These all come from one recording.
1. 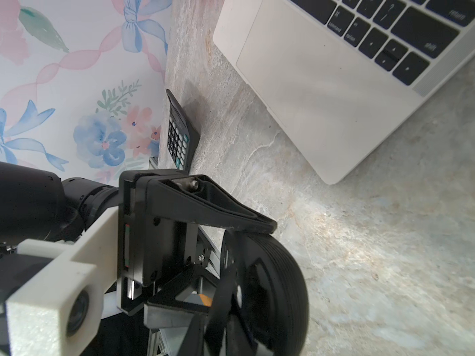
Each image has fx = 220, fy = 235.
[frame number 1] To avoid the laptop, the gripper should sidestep left.
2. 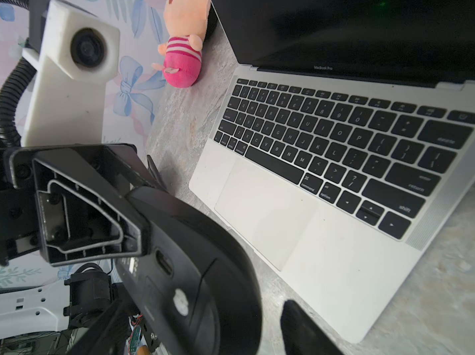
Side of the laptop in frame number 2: right.
